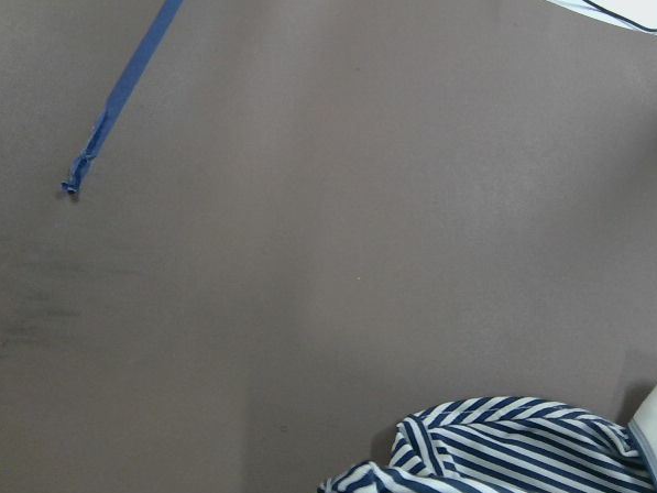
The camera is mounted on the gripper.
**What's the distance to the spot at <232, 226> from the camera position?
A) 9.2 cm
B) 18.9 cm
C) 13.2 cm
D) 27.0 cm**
D

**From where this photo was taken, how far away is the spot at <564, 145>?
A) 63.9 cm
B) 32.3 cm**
B

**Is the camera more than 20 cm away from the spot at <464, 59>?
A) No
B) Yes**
B

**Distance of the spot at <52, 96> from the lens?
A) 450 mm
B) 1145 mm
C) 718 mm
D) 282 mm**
D

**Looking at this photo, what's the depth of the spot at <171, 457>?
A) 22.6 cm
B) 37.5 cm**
A

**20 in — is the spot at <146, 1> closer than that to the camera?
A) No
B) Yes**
B

